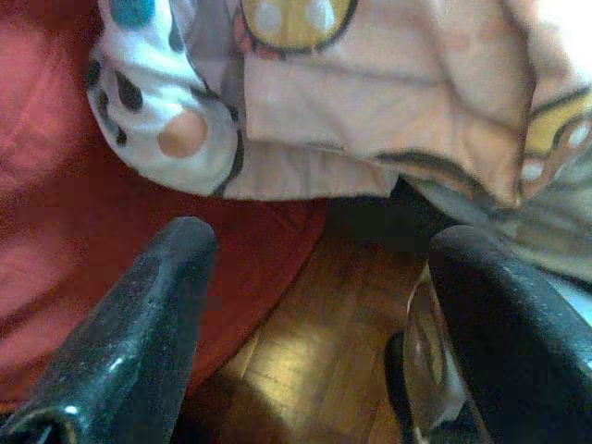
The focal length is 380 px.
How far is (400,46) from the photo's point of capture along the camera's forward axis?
0.531 feet

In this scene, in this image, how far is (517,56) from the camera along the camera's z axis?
14.2 centimetres

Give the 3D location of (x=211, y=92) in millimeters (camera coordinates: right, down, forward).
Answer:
(-45, -69, 197)

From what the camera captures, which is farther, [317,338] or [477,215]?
[317,338]

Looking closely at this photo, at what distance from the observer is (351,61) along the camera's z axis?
17.0 cm

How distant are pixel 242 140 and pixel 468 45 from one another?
0.414ft

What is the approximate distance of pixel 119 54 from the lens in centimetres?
17.3

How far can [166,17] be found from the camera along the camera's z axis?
0.175 m

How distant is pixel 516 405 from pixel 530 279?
0.91 inches

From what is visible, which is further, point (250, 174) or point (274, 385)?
point (274, 385)

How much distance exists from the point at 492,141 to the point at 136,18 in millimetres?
172

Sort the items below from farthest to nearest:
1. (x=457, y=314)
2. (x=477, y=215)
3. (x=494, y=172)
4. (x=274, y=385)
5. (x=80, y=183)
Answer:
(x=274, y=385) → (x=477, y=215) → (x=80, y=183) → (x=494, y=172) → (x=457, y=314)

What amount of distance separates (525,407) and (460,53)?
0.453 feet

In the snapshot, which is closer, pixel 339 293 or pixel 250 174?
pixel 250 174

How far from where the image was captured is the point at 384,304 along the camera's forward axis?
21.77 inches

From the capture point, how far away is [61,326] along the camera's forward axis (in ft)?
0.820

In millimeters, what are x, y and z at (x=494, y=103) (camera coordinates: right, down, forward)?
(85, -50, 156)

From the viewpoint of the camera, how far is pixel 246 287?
45.9 centimetres

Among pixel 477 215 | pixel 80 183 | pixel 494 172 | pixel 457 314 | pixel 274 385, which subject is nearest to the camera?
pixel 457 314

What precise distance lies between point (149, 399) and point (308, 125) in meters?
0.157

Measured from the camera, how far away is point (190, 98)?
0.193m

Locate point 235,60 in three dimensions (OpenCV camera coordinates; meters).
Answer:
(-0.030, -0.080, 0.184)

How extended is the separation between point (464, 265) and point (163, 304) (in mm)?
66
